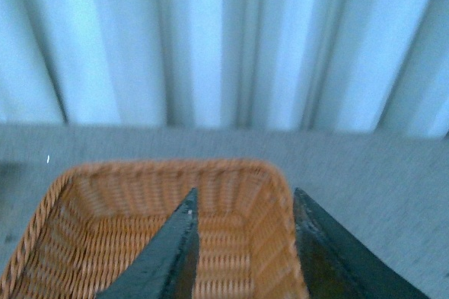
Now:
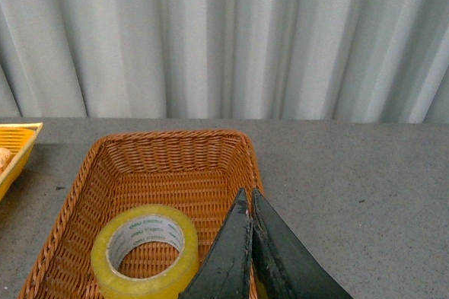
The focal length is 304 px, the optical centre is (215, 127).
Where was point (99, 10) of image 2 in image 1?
out of view
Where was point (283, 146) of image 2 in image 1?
[323, 173]
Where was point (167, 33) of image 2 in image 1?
[167, 15]
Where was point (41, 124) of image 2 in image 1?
out of view
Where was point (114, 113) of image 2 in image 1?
[99, 119]
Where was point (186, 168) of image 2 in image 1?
hidden
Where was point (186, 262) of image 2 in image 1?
out of view
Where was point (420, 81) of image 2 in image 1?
out of view
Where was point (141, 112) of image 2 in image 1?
[133, 118]
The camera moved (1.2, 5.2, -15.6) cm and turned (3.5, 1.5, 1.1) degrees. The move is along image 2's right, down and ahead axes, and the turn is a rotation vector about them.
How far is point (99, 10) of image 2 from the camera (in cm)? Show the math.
Match in image 1: out of view, so can't triangulate
Depth by eye ~ 53.7 cm
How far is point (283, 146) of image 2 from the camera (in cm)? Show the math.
Match in image 1: (323, 173)
Lens distortion: small
Corrected for the turn = (323, 173) rotated by (-3.5, -1.5, -1.1) degrees = (316, 190)
Parallax in y = 190 - 146 = 44 px
Pixels from centre = 190 - 127 = 63 px
Depth = (focal length * move down - pixels from centre * move ahead) / parallax = (304 * 5.2 - 63 * (-15.6)) / 44 = (1580.8 - (-982.8)) / 44 = 2563.6 / 44 = 58.3 cm
